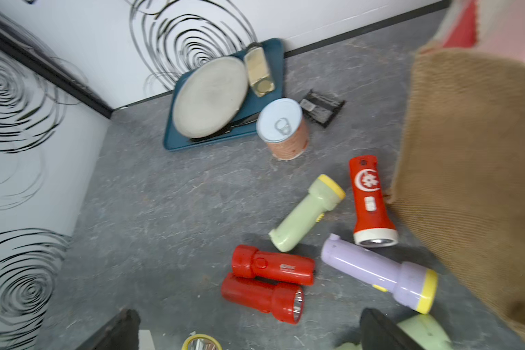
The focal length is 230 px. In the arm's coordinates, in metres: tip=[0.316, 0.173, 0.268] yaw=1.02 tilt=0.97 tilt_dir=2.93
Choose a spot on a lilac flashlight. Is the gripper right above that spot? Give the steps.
Lilac flashlight: at (408, 280)
Where the gripper would land: (335, 309)
Error right in the image ≈ 0.085 m
Error up in the image ≈ 0.028 m
Image right, in the arm's axes = (cos(yaw), sin(yaw)) = (cos(1.02), sin(1.02)) = (0.523, 0.852)
Image up, in the arm's axes = (-sin(yaw), cos(yaw)) = (-0.852, 0.523)
Move = error right × image right + error up × image up = 0.085 × (0.523, 0.852) + 0.028 × (-0.852, 0.523) = (0.021, 0.087) m
New position = tip + move = (0.316, 0.173) + (0.021, 0.087) = (0.337, 0.260) m
Distance to move = √(0.021² + 0.087²) = 0.089 m
Lined up (within 0.02 m)? 0.089 ≥ 0.02, so no
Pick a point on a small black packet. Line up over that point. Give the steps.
Small black packet: at (320, 107)
Where the gripper would land: (335, 309)
Error right in the image ≈ 0.019 m, ignoring height (the point only appears left of the landing spot because of the viewpoint)
Error up in the image ≈ 0.294 m
Image right, in the arm's axes = (cos(yaw), sin(yaw)) = (cos(1.02), sin(1.02)) = (0.523, 0.852)
Image up, in the arm's axes = (-sin(yaw), cos(yaw)) = (-0.852, 0.523)
Move = error right × image right + error up × image up = 0.019 × (0.523, 0.852) + 0.294 × (-0.852, 0.523) = (-0.241, 0.170) m
New position = tip + move = (0.316, 0.173) + (-0.241, 0.170) = (0.075, 0.343) m
Distance to move = √((-0.241)² + 0.170²) = 0.295 m
Lined up before the move (within 0.02 m)? 0.295 ≥ 0.02, so no
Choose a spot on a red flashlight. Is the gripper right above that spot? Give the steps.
Red flashlight: at (279, 299)
Where the gripper would land: (335, 309)
Error right in the image ≈ -0.065 m
Error up in the image ≈ 0.010 m
Image right, in the arm's axes = (cos(yaw), sin(yaw)) = (cos(1.02), sin(1.02)) = (0.523, 0.852)
Image up, in the arm's axes = (-sin(yaw), cos(yaw)) = (-0.852, 0.523)
Move = error right × image right + error up × image up = -0.065 × (0.523, 0.852) + 0.010 × (-0.852, 0.523) = (-0.043, -0.050) m
New position = tip + move = (0.316, 0.173) + (-0.043, -0.050) = (0.273, 0.123) m
Distance to move = √((-0.043)² + (-0.050)²) = 0.066 m
Lined up (within 0.02 m)? 0.066 ≥ 0.02, so no
